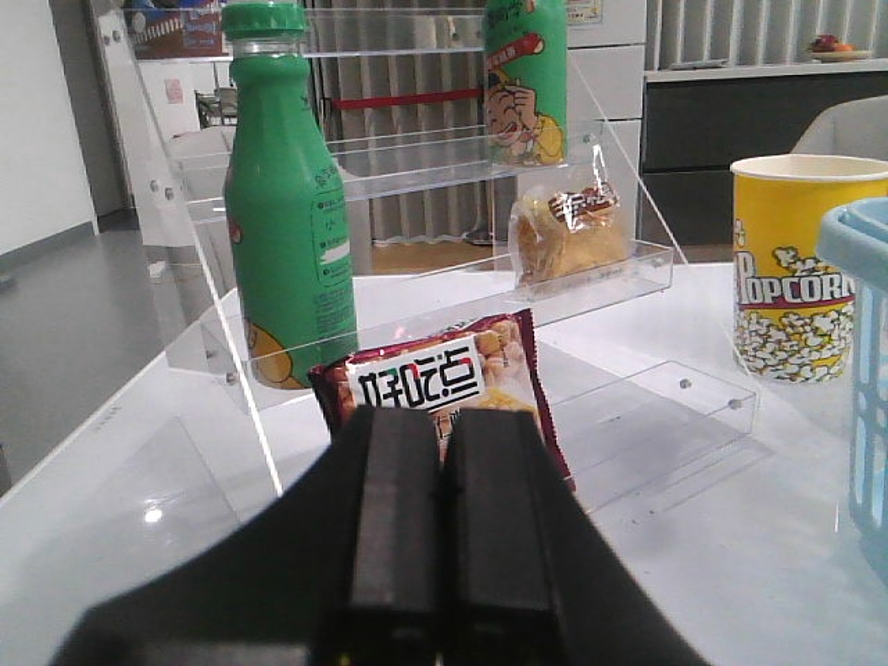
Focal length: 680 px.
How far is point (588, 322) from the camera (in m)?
0.739
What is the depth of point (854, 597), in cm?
34.9
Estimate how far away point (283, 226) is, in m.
0.357
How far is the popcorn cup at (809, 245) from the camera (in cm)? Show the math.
Actual span ≈ 19.5 cm
Edges: (809, 154), (809, 382)
Span in pixels = 382 − 154 = 228 px
Depth = focal length × actual span / span in pixels = 680 × 19.5 / 228 = 58.2 cm
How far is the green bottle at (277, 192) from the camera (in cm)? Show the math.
Actual span ≈ 6.2 cm
Edges: (225, 200), (342, 183)
Span in pixels = √((342 − 225)² + (200 − 183)²) = 118 px
Depth = focal length × actual span / span in pixels = 680 × 6.2 / 118 = 35.7 cm
